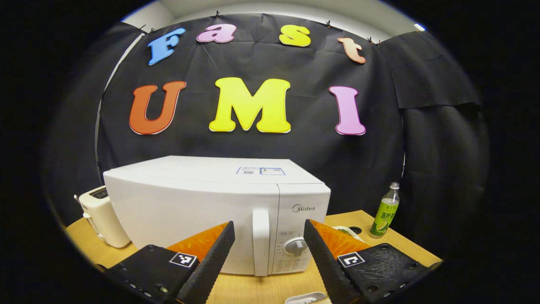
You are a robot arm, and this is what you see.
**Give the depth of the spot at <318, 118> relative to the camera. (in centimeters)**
Somewhere near 61.6 cm.

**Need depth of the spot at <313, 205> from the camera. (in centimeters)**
Depth: 17.4 cm.

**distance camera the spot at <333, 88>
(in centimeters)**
It's about 61.8 cm away.

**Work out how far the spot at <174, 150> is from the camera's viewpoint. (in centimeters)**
It's roughly 53.6 cm from the lens.

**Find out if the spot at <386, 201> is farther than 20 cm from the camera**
yes

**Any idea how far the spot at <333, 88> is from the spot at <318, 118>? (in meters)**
Approximately 0.201 m.

